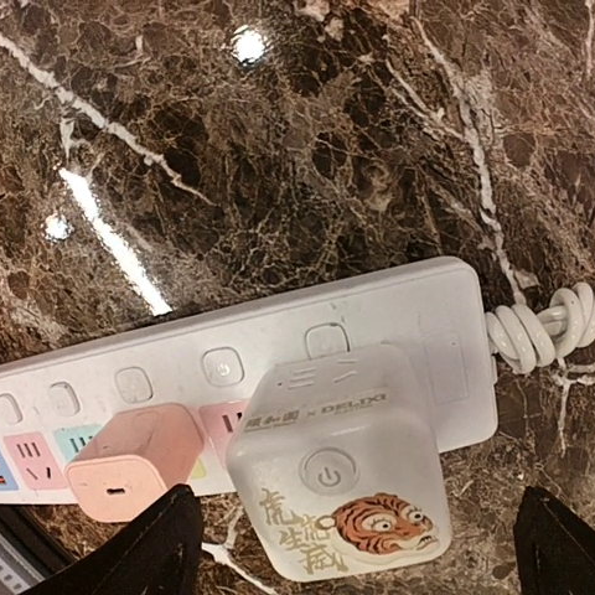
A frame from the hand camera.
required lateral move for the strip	Left.
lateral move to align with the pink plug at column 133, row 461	Left 7 centimeters.
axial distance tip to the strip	7 centimeters.
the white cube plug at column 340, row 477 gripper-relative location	Left 1 centimeter, up 0 centimeters, forward 1 centimeter.
